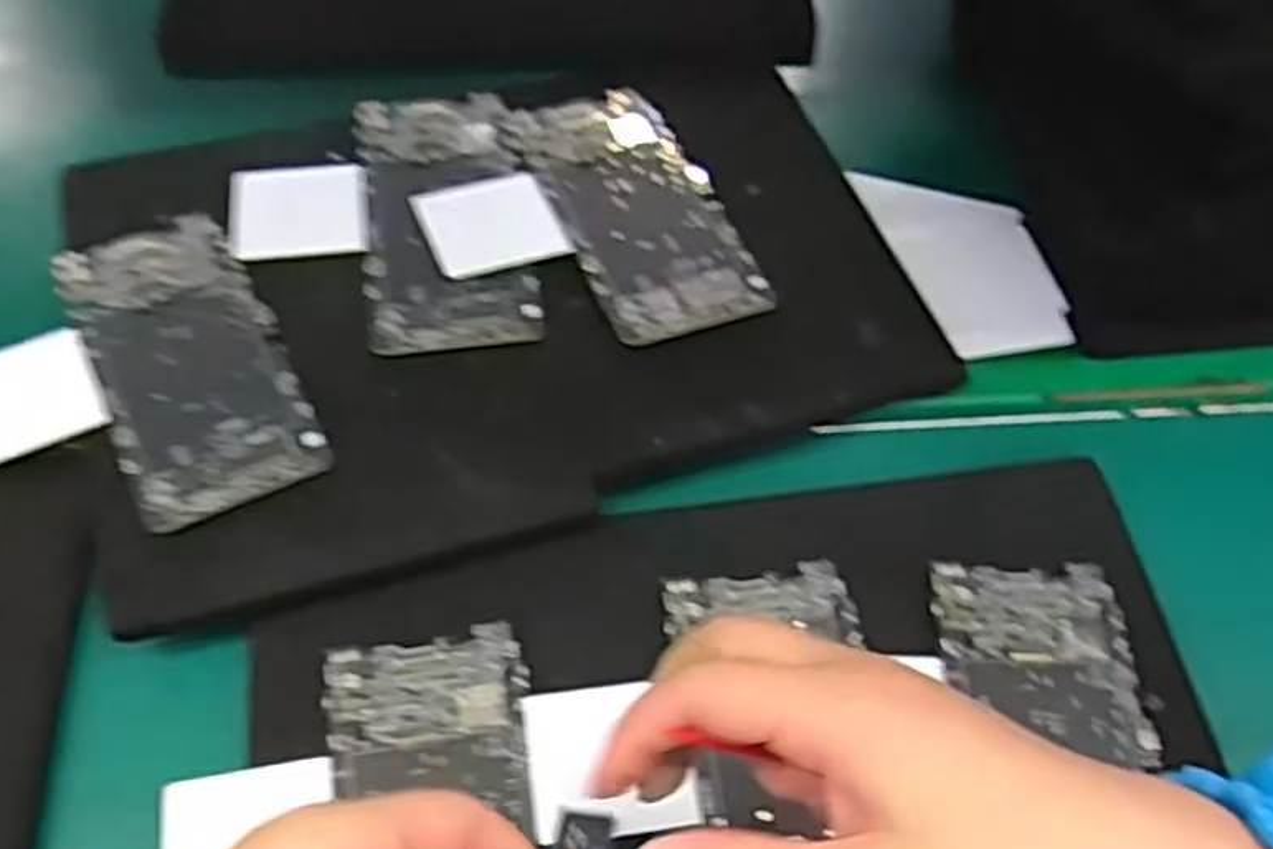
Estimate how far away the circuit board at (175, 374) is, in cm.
43.3
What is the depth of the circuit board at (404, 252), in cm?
47.5
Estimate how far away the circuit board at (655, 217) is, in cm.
48.1
